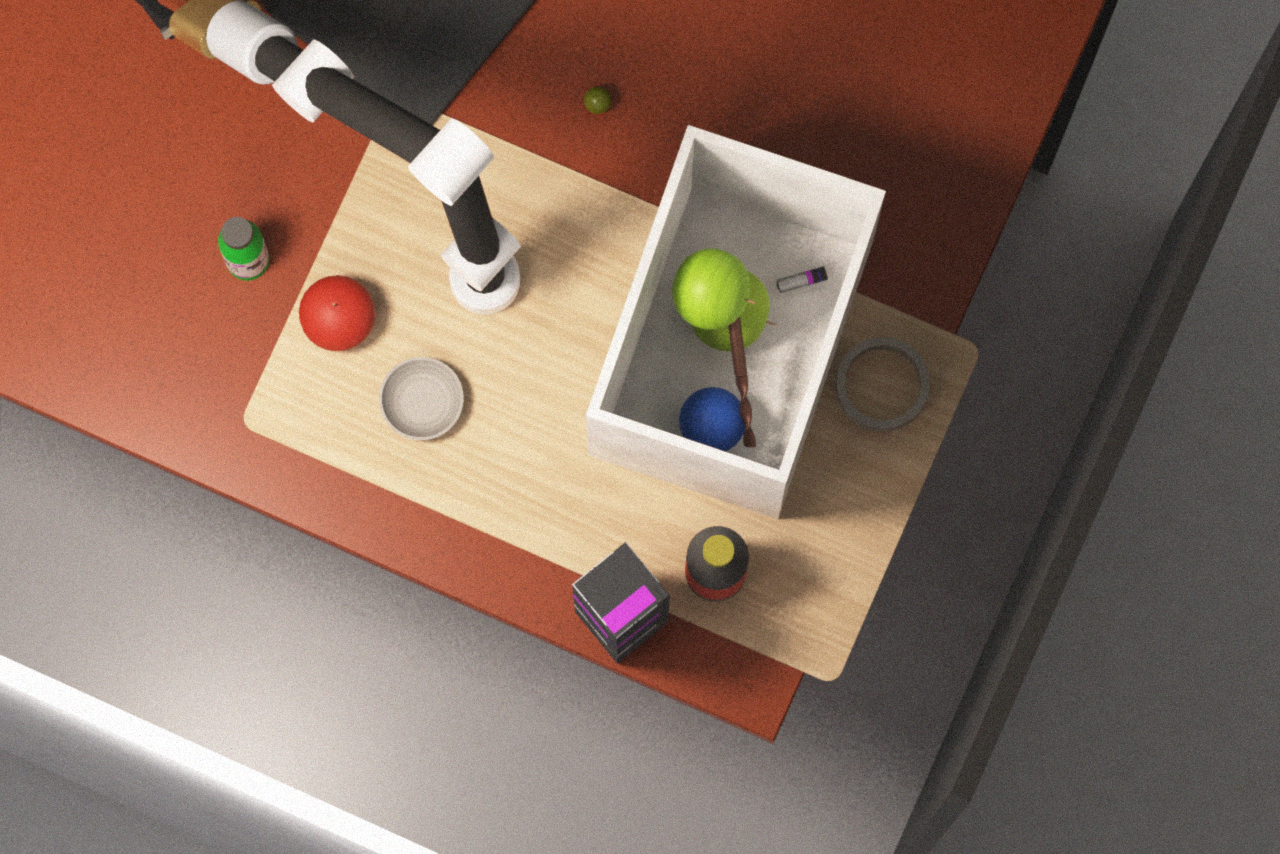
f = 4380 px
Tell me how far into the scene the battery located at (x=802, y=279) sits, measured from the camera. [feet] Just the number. 14.4
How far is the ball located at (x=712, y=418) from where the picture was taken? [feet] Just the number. 14.1
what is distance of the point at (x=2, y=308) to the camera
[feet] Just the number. 14.4
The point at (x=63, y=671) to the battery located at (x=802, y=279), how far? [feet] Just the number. 4.2
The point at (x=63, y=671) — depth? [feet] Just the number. 17.1
